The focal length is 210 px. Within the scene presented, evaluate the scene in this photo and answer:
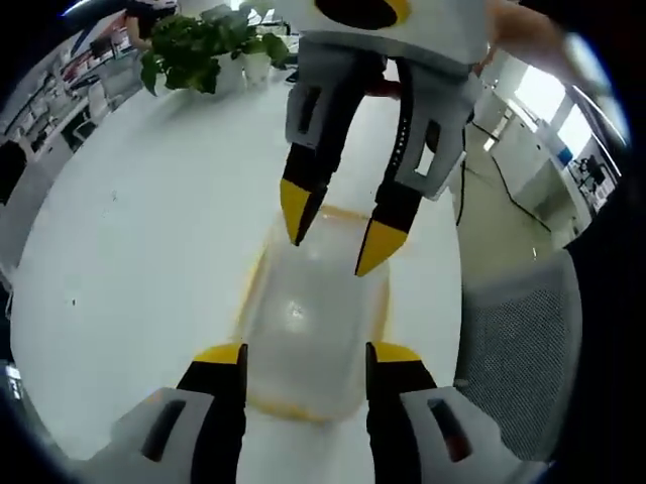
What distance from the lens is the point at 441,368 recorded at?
0.637 ft

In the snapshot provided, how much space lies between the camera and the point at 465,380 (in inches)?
7.69

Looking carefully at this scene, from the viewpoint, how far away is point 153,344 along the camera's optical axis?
0.591 ft

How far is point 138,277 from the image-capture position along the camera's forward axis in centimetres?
21.3

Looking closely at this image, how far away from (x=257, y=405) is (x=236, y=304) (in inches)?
4.55

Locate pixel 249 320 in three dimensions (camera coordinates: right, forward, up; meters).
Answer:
(-0.072, 0.209, -0.080)

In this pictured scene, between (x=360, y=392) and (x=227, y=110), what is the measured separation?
56.0cm

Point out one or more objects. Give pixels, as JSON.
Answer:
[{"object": "clear yellow-rimmed plastic container", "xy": [308, 328]}]

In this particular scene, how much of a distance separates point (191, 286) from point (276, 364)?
0.131 m

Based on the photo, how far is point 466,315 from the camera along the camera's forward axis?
24.1 centimetres

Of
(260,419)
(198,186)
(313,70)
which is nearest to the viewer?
(313,70)

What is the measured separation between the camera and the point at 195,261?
0.761 ft

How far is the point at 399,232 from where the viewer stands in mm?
109

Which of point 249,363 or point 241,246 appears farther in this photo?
point 241,246

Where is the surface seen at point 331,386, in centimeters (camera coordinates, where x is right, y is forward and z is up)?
(1.5, 18.5, -14.6)

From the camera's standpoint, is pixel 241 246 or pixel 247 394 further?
pixel 241 246

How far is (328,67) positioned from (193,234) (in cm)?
24.8

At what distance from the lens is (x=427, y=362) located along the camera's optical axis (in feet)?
0.653
